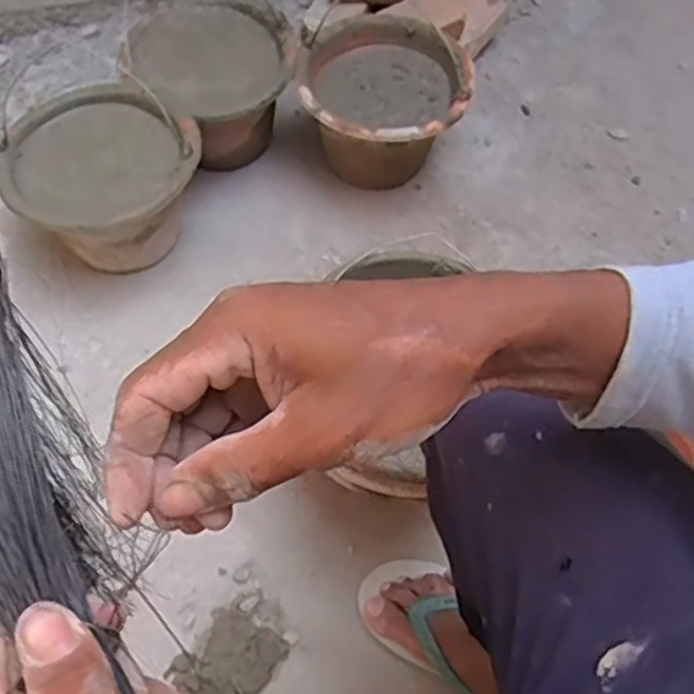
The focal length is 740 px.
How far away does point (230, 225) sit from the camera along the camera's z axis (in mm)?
1095

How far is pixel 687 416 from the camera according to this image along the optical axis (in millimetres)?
315

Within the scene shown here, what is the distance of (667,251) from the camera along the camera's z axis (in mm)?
1140

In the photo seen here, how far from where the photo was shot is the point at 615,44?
1.381 meters

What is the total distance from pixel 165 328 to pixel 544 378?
0.780 metres

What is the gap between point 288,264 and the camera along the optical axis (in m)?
1.055

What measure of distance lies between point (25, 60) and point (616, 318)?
4.171 ft

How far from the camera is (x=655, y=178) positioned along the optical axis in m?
1.205

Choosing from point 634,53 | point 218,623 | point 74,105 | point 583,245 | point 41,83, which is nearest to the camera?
point 218,623

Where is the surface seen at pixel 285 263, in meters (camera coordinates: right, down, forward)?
(-0.087, -0.118, 1.058)

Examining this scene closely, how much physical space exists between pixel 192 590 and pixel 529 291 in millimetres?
665

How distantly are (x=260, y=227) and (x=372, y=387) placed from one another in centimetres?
88.7

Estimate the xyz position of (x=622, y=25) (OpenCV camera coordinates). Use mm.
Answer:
(508, -595, 1401)

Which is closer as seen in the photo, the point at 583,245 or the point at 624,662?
the point at 624,662

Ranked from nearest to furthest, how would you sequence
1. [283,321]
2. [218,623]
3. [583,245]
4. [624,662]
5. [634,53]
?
1. [283,321]
2. [624,662]
3. [218,623]
4. [583,245]
5. [634,53]

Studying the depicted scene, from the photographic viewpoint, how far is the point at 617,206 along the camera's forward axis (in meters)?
1.177

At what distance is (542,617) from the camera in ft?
1.376

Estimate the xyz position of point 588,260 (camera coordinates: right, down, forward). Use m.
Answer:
(0.354, -0.127, 1.105)

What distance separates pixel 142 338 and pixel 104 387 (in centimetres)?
8.1

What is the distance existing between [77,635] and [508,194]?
1034 millimetres

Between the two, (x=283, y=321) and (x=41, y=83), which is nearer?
(x=283, y=321)

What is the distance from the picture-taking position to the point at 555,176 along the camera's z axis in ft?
3.898

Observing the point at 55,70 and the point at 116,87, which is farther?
the point at 55,70
